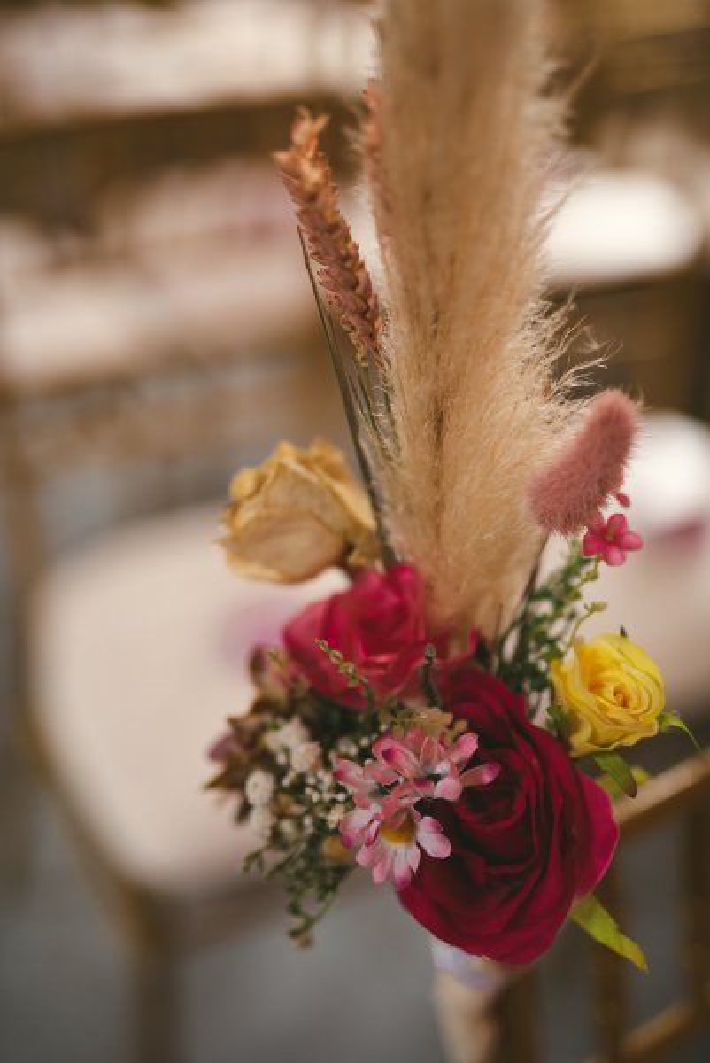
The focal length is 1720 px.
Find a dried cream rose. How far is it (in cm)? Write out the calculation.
Pixel: (298, 516)
Endpoints: (222, 537), (367, 498)
Span in the image = √((367 - 222)² + (537 - 498)²) = 150 px
Physical span ≈ 4.9 cm
Distance from the camera = focal length × physical span / span in the image = 1720 × 4.9 / 150 = 56.2 cm
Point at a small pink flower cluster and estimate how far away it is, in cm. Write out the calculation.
Pixel: (399, 799)
Endpoints: (360, 863), (466, 732)
Span in the image = √((466 - 360)² + (863 - 732)²) = 169 px
Physical span ≈ 4.9 cm
Distance from the camera = focal length × physical span / span in the image = 1720 × 4.9 / 169 = 49.9 cm
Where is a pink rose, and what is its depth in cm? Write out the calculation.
Pixel: (363, 636)
Endpoints: (301, 674), (422, 599)
Span in the image = √((422 - 301)² + (674 - 599)²) = 142 px
Physical span ≈ 4.4 cm
Distance from the camera = focal length × physical span / span in the image = 1720 × 4.4 / 142 = 53.3 cm
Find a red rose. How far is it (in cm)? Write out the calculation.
Pixel: (512, 833)
Endpoints: (505, 961), (516, 695)
Span in the image = √((516 - 505)² + (961 - 695)²) = 266 px
Physical span ≈ 7.8 cm
Distance from the camera = focal length × physical span / span in the image = 1720 × 7.8 / 266 = 50.4 cm
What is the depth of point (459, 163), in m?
0.443
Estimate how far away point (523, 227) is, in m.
0.466
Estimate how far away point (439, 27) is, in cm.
42.9
